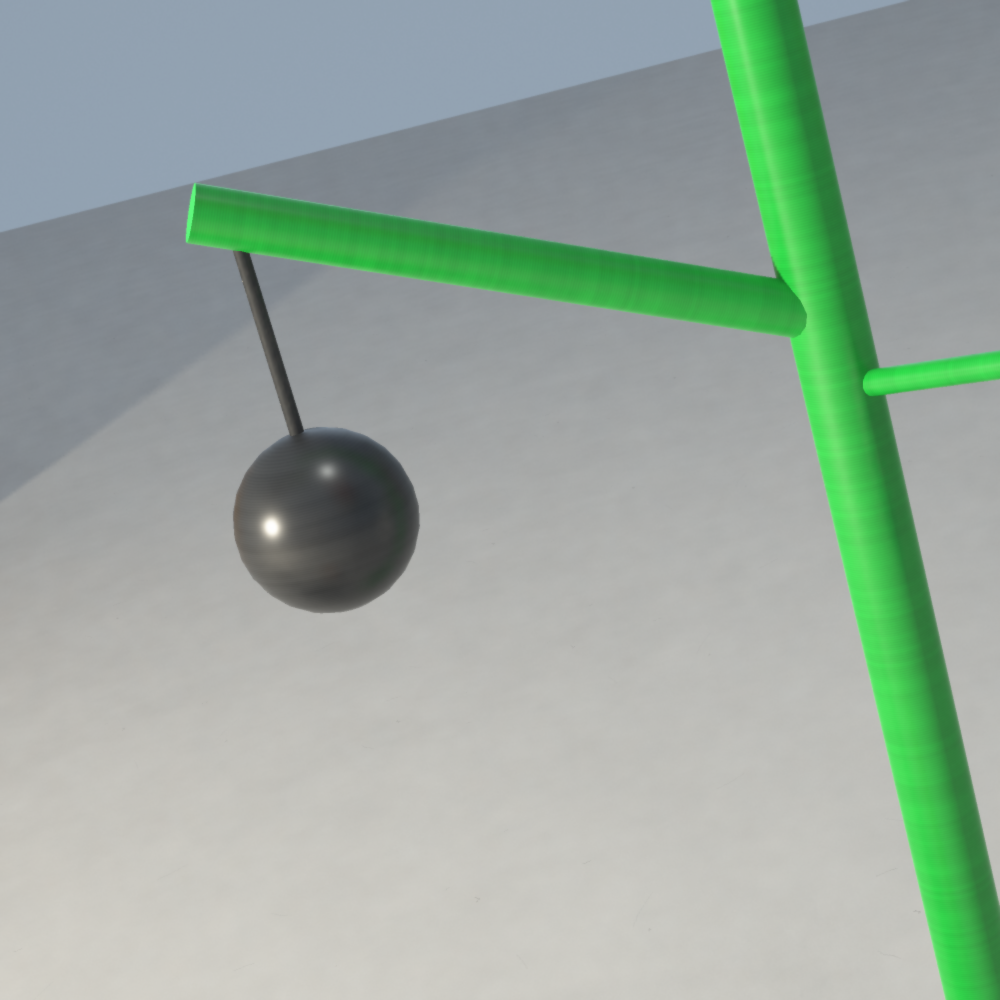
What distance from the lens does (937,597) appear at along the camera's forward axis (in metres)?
1.186

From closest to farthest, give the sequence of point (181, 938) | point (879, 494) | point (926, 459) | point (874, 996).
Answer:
point (879, 494) < point (874, 996) < point (181, 938) < point (926, 459)

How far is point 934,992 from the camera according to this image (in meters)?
0.802

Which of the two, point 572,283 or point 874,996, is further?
point 874,996

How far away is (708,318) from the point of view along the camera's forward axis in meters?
0.476

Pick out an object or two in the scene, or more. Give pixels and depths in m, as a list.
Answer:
- ball (326, 520): 0.449 m

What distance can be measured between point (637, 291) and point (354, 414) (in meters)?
1.593

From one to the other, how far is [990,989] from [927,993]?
0.943 feet

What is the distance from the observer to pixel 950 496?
134.5 cm

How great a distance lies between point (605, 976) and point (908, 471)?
2.060 ft

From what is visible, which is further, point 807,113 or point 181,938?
point 181,938

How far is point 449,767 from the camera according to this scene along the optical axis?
44.95 inches

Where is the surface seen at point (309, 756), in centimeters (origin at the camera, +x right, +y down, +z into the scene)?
(-11.3, 15.2, 121.3)

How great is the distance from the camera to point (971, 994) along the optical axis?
52.8 cm

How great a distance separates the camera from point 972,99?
2.909 m

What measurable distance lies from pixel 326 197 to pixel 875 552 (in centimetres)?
346.7

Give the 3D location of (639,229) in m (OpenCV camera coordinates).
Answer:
(0.179, -0.348, 2.628)

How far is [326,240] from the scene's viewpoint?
1.479ft
